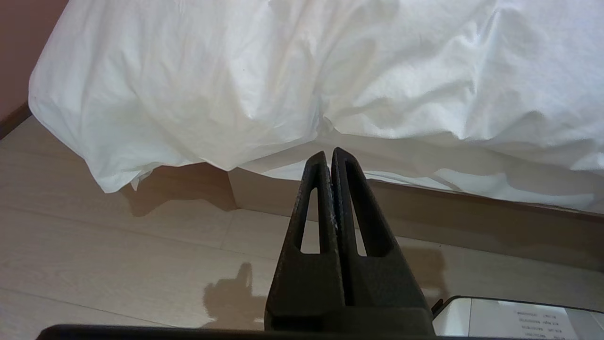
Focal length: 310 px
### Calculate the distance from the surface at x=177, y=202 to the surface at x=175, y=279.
227 millimetres.

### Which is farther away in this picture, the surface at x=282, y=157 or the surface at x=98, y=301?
The surface at x=98, y=301.

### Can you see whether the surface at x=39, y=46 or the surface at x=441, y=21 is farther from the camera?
The surface at x=39, y=46.

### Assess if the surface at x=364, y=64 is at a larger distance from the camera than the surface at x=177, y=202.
No.

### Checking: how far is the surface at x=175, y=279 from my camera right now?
732 millimetres.

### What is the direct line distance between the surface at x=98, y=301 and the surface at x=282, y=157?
566 millimetres.

